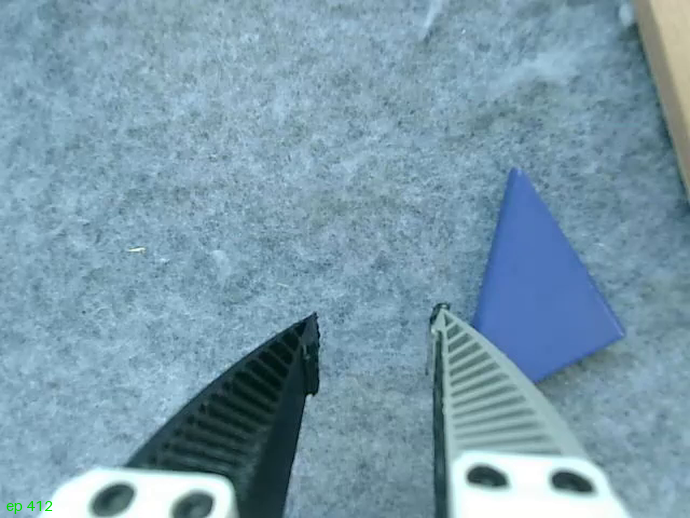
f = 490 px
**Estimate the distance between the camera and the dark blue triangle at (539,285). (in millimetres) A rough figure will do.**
~115 millimeters

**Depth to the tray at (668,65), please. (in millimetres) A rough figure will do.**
~103 millimeters

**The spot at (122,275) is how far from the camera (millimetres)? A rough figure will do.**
~142 millimeters

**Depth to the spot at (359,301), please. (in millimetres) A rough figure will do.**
~132 millimeters

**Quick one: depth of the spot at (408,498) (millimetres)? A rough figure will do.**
~142 millimeters

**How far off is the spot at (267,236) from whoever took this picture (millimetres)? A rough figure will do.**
~133 millimeters

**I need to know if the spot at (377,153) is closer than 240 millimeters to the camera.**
yep

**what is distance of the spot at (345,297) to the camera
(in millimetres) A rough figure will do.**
~133 millimeters

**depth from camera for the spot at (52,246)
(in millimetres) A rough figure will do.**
~144 millimeters

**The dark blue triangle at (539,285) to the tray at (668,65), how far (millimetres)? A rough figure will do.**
~54 millimeters

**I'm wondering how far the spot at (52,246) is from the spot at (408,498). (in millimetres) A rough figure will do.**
~128 millimeters

